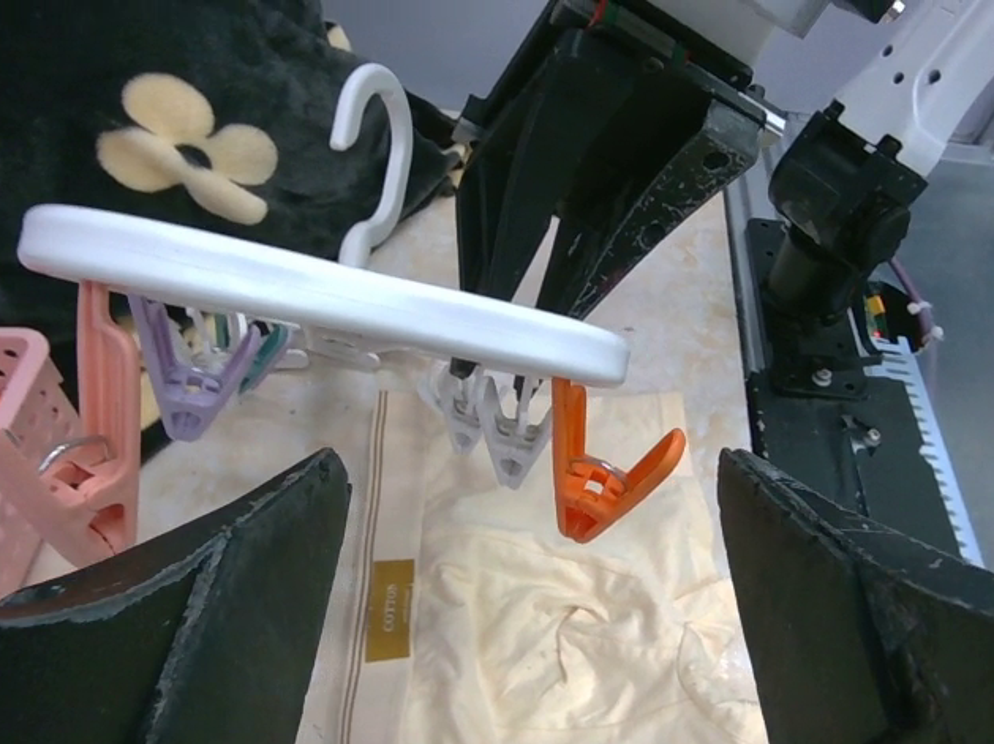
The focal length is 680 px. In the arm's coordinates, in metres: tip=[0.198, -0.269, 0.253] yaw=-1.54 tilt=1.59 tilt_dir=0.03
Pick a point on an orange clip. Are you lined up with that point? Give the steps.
Orange clip: at (601, 490)
Going straight down, the gripper lands at: (526, 742)
Offset right in the picture ≈ 0.019 m
Offset up in the picture ≈ 0.015 m
Picture right, in the arm's axes = (cos(yaw), sin(yaw)) = (cos(-1.54), sin(-1.54)) = (0.031, -1.000)
Picture up, in the arm's axes = (-sin(yaw), cos(yaw)) = (1.000, 0.031)
Move = offset right × picture right + offset up × picture up = 0.019 × (0.031, -1.000) + 0.015 × (1.000, 0.031) = (0.016, -0.019) m
Target = tip + move = (0.198, -0.269) + (0.016, -0.019) = (0.214, -0.288) m
Length of the move = √(0.016² + (-0.019)²) = 0.025 m
Lined up (within 0.02 m)? 0.025 ≥ 0.02, so no
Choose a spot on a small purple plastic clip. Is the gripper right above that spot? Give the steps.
Small purple plastic clip: at (192, 387)
Going straight down, the gripper lands at: (526, 742)
Offset right in the picture ≈ -0.111 m
Offset up in the picture ≈ 0.061 m
Picture right, in the arm's axes = (cos(yaw), sin(yaw)) = (cos(-1.54), sin(-1.54)) = (0.031, -1.000)
Picture up, in the arm's axes = (-sin(yaw), cos(yaw)) = (1.000, 0.031)
Move = offset right × picture right + offset up × picture up = -0.111 × (0.031, -1.000) + 0.061 × (1.000, 0.031) = (0.058, 0.113) m
Target = tip + move = (0.198, -0.269) + (0.058, 0.113) = (0.256, -0.156) m
Length of the move = √(0.058² + 0.113²) = 0.127 m
Lined up (within 0.02 m)? 0.127 ≥ 0.02, so no
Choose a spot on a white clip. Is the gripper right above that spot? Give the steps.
White clip: at (517, 438)
Going straight down, the gripper lands at: (526, 742)
Offset right in the picture ≈ -0.004 m
Offset up in the picture ≈ 0.066 m
Picture right, in the arm's axes = (cos(yaw), sin(yaw)) = (cos(-1.54), sin(-1.54)) = (0.031, -1.000)
Picture up, in the arm's axes = (-sin(yaw), cos(yaw)) = (1.000, 0.031)
Move = offset right × picture right + offset up × picture up = -0.004 × (0.031, -1.000) + 0.066 × (1.000, 0.031) = (0.066, 0.006) m
Target = tip + move = (0.198, -0.269) + (0.066, 0.006) = (0.264, -0.263) m
Length of the move = √(0.066² + 0.006²) = 0.066 m
Lined up (within 0.02 m)? 0.066 ≥ 0.02, so no
